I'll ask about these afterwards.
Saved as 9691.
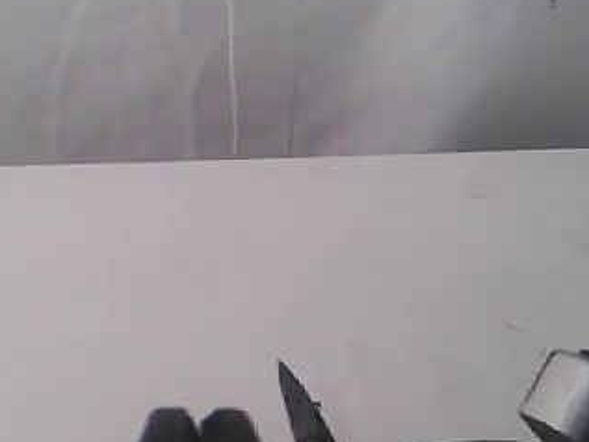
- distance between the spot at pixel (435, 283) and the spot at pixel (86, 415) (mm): 250
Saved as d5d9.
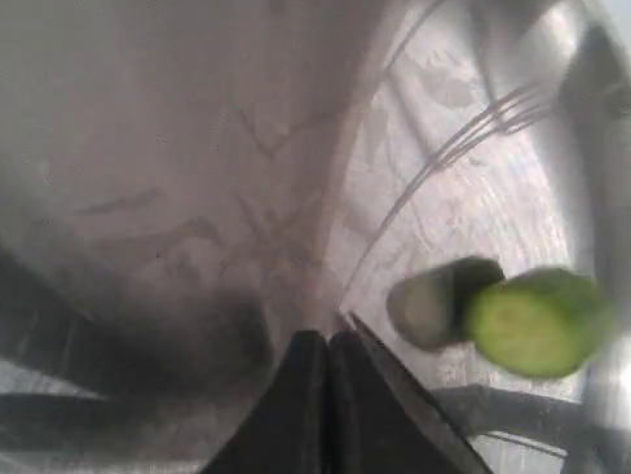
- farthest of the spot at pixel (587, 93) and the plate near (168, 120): spot at pixel (587, 93)
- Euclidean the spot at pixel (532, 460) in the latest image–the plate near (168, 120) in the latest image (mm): 144
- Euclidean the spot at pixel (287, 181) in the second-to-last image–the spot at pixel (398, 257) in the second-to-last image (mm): 134
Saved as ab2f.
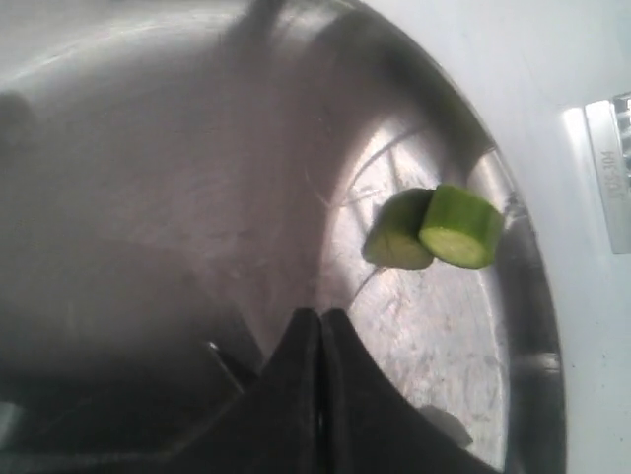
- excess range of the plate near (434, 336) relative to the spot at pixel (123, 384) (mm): 73
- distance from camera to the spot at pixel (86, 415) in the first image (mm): 478
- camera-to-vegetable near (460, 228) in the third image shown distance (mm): 173
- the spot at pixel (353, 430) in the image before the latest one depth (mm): 84
